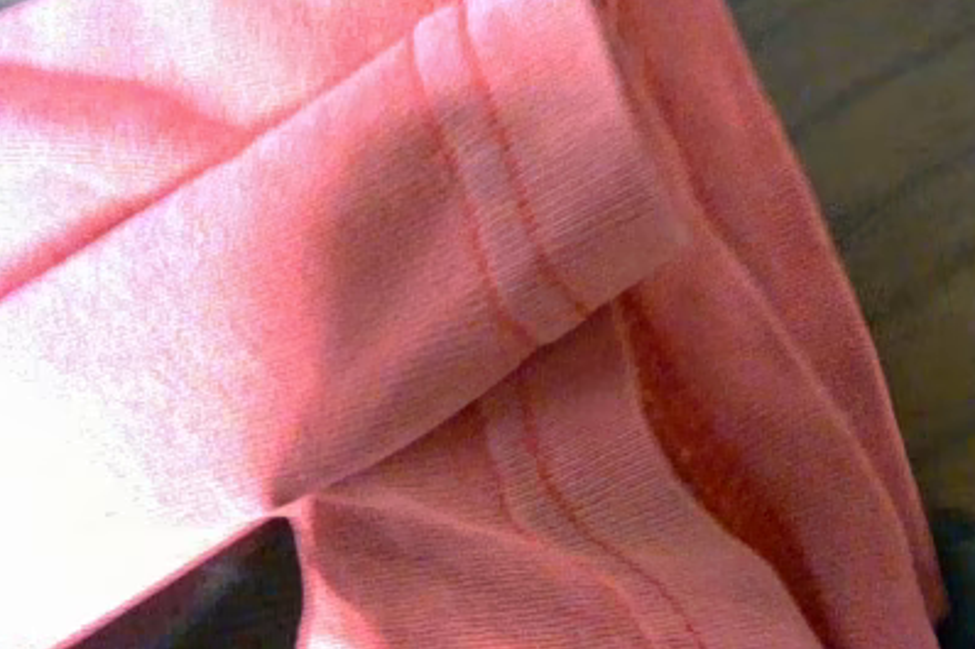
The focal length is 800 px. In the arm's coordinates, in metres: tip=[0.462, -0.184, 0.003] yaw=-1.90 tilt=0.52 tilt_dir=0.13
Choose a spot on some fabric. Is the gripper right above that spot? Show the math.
Fabric: pixel (329, 238)
Spot straight below the gripper: (605, 579)
Error right in the picture ≈ -0.031 m
Error up in the picture ≈ 0.041 m
Picture right, in the arm's axes = (cos(yaw), sin(yaw)) = (cos(-1.90), sin(-1.90)) = (-0.323, -0.946)
Picture up, in the arm's axes = (-sin(yaw), cos(yaw)) = (0.946, -0.323)
Move = error right · picture right + error up · picture up = -0.031 · (-0.323, -0.946) + 0.041 · (0.946, -0.323) = (0.049, 0.016) m
New position = tip + move = (0.462, -0.184) + (0.049, 0.016) = (0.511, -0.168) m
Distance to move = √(0.049² + 0.016²) = 0.052 m
Lined up (within 0.02 m)? 0.052 ≥ 0.02, so no
